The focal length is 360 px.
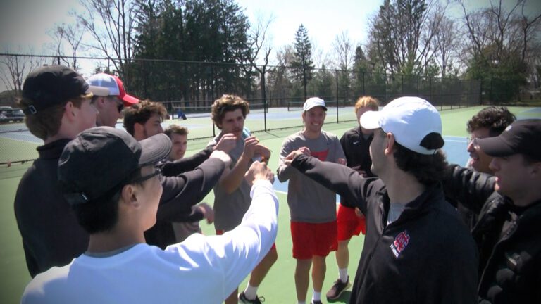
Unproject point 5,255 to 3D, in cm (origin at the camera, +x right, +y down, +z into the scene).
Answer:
(-368, 144, 495)

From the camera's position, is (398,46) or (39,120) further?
(398,46)

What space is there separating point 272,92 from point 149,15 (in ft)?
73.7

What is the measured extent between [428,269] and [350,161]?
3.19 meters

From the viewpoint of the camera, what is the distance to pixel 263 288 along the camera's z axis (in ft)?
13.4

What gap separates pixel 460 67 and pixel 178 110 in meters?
45.0

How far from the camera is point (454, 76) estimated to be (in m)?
47.4

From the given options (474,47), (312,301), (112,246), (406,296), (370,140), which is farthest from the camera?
(474,47)

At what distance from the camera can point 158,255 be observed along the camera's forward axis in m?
1.25

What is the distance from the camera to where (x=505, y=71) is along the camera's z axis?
4022cm

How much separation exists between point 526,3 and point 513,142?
49.0 metres

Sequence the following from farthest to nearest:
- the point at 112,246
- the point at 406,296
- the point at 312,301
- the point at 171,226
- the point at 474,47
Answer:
the point at 474,47
the point at 312,301
the point at 171,226
the point at 406,296
the point at 112,246

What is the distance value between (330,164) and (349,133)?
2.05m

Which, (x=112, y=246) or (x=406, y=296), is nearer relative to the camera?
(x=112, y=246)

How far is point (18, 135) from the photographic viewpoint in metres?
18.6

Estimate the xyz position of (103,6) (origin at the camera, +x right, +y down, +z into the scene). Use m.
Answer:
(-18.66, -16.23, 39.84)

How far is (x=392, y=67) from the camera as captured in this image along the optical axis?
59.0 m

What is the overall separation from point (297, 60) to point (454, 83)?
32.3 metres

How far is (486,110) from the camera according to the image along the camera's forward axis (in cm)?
310

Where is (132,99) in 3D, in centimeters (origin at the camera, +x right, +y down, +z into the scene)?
(-122, -47, 317)

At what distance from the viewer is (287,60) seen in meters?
63.4

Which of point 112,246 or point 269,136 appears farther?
point 269,136

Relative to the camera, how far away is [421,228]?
1.63 metres
